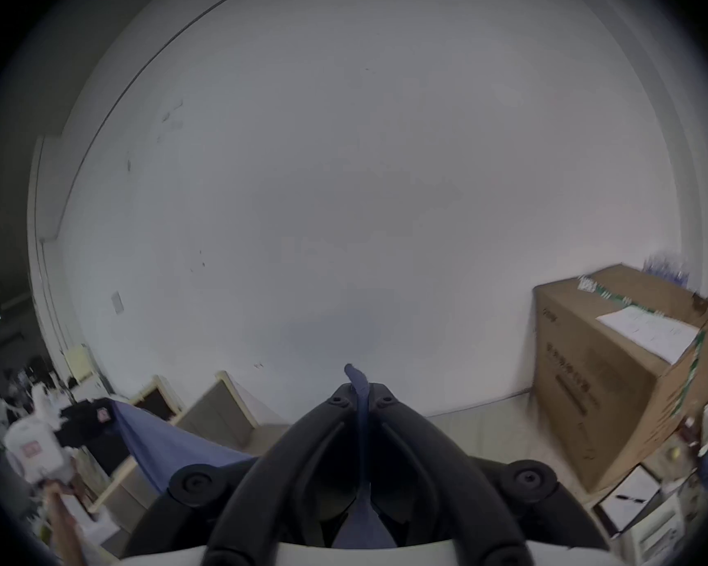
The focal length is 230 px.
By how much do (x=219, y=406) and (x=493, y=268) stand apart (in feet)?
4.541

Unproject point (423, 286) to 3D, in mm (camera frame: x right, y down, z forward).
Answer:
(243, 12, 797)

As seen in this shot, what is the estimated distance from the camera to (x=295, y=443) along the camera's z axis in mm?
62

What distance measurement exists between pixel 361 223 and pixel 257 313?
58.3cm

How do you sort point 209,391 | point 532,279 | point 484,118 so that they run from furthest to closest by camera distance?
point 209,391 > point 532,279 > point 484,118

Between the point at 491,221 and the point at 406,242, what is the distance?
1.022 feet

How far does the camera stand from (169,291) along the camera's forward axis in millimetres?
1049

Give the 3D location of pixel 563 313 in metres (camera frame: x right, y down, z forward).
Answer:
(0.657, 0.092, 0.532)

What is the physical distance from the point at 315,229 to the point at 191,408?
3.204ft

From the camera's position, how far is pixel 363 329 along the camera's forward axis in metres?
0.877

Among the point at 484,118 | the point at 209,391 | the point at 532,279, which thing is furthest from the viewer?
the point at 209,391

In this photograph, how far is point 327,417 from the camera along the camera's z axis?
79 mm

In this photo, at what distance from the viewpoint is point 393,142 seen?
0.696m

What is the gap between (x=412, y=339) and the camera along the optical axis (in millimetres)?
850

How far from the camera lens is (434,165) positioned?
0.690 metres

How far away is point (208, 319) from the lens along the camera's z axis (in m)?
1.027

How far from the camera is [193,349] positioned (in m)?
1.108

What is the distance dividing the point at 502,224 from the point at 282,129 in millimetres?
881

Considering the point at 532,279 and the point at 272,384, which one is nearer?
the point at 532,279

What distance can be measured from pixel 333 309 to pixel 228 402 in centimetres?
81.1

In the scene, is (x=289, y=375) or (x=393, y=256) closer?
(x=393, y=256)

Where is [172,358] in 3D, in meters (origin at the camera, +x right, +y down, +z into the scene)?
(-1.207, 0.488, 1.187)

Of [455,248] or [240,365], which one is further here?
[240,365]
